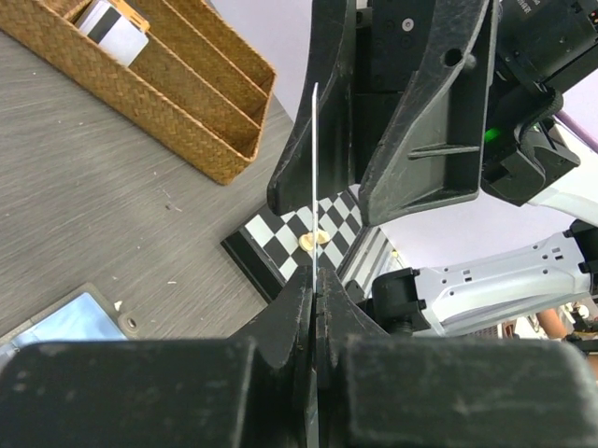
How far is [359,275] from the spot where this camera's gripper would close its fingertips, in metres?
0.587

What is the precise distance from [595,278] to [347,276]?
357mm

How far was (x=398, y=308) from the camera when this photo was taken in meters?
0.521

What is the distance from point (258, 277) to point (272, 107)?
380mm

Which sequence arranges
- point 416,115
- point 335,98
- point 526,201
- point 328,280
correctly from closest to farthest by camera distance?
1. point 328,280
2. point 416,115
3. point 335,98
4. point 526,201

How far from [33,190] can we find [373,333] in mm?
397

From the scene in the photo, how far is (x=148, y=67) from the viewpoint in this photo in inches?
20.83

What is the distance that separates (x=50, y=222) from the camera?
1.243 ft

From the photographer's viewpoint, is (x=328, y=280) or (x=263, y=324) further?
(x=328, y=280)

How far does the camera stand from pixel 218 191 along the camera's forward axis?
0.560m

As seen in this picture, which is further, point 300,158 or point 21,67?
point 21,67

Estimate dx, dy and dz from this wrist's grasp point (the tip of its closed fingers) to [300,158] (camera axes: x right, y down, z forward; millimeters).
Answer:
(-4, -47, 22)

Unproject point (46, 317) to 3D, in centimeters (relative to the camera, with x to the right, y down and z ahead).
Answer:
(-20.5, 7.6, 33.6)

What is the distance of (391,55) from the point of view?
0.199 m

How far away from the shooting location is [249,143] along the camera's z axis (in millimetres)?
592

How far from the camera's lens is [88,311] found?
356mm

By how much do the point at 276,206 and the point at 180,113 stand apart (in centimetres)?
36.0

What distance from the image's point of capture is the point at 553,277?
44.7 cm

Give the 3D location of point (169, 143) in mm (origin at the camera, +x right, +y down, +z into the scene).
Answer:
(-160, -100, 510)

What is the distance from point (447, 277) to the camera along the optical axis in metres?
0.510

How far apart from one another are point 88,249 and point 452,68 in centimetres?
36.2

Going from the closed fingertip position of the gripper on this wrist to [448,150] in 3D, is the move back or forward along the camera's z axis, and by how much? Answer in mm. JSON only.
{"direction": "forward", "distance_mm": 28}

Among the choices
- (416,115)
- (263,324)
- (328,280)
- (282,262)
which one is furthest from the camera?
(282,262)

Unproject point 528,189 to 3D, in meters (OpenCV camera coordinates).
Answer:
(0.172, -0.025, 0.292)

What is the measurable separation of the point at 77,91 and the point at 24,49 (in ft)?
0.193

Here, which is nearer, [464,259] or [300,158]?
[300,158]

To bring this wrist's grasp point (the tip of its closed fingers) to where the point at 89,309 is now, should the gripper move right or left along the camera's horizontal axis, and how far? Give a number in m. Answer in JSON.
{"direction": "left", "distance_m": 0.186}
